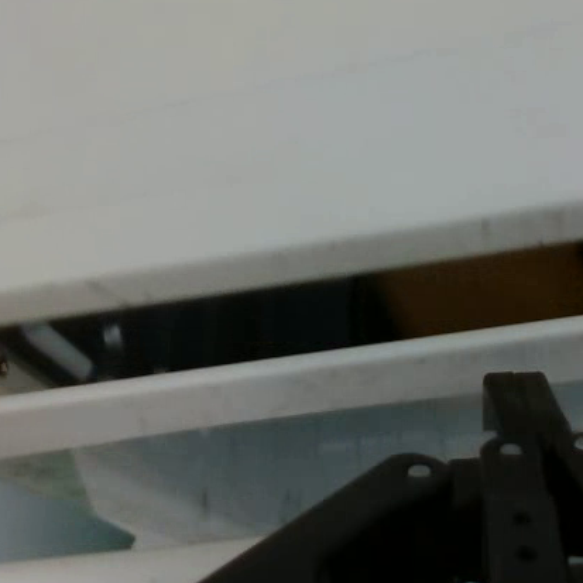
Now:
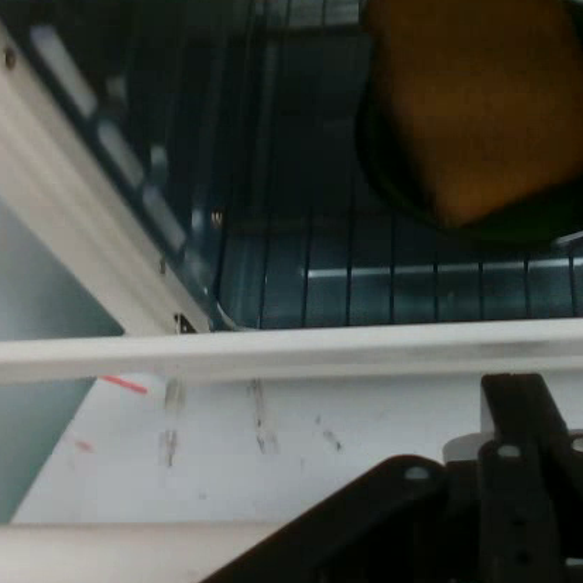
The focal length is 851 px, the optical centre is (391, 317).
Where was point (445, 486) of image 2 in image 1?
on the gripper
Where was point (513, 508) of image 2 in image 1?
on the gripper
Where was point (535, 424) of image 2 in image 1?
on the gripper
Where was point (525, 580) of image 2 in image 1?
on the gripper
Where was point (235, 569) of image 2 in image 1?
on the gripper
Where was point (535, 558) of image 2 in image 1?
on the gripper
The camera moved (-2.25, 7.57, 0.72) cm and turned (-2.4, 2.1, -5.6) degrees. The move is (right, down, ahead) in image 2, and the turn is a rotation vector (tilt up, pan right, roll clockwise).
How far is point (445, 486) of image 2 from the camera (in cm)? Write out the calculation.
In image 1: it moves with the camera, so can't triangulate
Depth ≈ 13.7 cm
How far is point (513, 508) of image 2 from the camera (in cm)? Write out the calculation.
In image 1: it moves with the camera, so can't triangulate
Depth ≈ 12.3 cm
